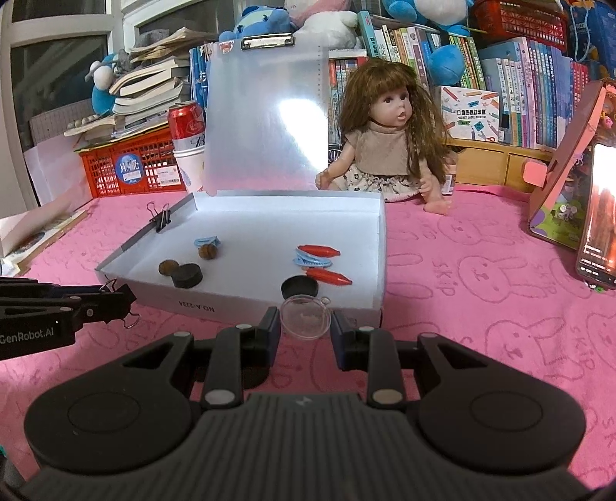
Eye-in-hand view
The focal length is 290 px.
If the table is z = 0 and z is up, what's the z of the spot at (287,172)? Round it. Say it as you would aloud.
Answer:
Four centimetres.
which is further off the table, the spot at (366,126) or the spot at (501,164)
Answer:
The spot at (366,126).
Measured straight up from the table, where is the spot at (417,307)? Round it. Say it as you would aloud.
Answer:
Zero centimetres.
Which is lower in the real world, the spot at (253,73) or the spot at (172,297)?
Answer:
The spot at (172,297).
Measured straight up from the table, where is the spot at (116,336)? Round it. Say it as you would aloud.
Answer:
Zero centimetres.
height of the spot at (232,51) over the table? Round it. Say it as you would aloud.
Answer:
Twenty-seven centimetres.
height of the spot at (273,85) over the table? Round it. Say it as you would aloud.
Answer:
Nineteen centimetres.
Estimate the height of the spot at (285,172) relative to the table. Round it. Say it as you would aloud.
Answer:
Four centimetres.
